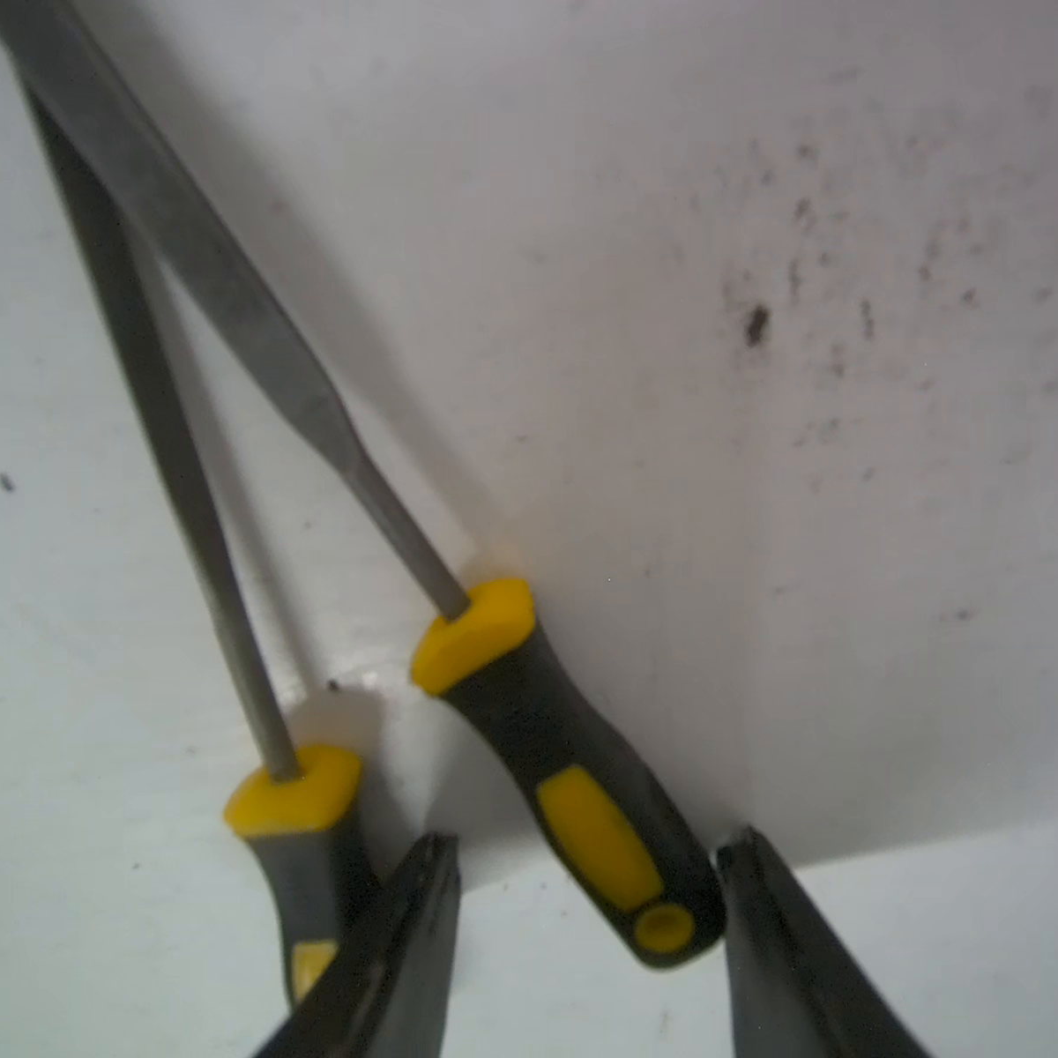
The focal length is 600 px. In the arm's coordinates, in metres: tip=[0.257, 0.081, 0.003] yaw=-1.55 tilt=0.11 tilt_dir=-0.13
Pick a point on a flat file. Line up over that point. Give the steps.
Flat file: pixel (570, 779)
Going straight down, the gripper lands at: (579, 865)
Error right in the picture ≈ -0.002 m
Error up in the picture ≈ 0.023 m
Picture right, in the arm's axes = (cos(yaw), sin(yaw)) = (cos(-1.55), sin(-1.55)) = (0.021, -1.000)
Picture up, in the arm's axes = (-sin(yaw), cos(yaw)) = (1.000, 0.021)
Move = error right × picture right + error up × picture up = -0.002 × (0.021, -1.000) + 0.023 × (1.000, 0.021) = (0.023, 0.002) m
Goal = tip + move = (0.257, 0.081) + (0.023, 0.002) = (0.280, 0.083) m
Length of the move = √(0.023² + 0.002²) = 0.023 m
Lined up before moving (within 0.02 m)? 0.023 ≥ 0.02, so no
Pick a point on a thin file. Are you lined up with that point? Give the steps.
Thin file: pixel (296, 825)
Going straight down, the gripper lands at: (579, 865)
Error right in the picture ≈ -0.038 m
Error up in the picture ≈ 0.019 m
Picture right, in the arm's axes = (cos(yaw), sin(yaw)) = (cos(-1.55), sin(-1.55)) = (0.021, -1.000)
Picture up, in the arm's axes = (-sin(yaw), cos(yaw)) = (1.000, 0.021)
Move = error right × picture right + error up × picture up = -0.038 × (0.021, -1.000) + 0.019 × (1.000, 0.021) = (0.018, 0.038) m
Goal = tip + move = (0.257, 0.081) + (0.018, 0.038) = (0.275, 0.119) m
Length of the move = √(0.018² + 0.038²) = 0.042 m
Lined up (within 0.02 m)? 0.042 ≥ 0.02, so no
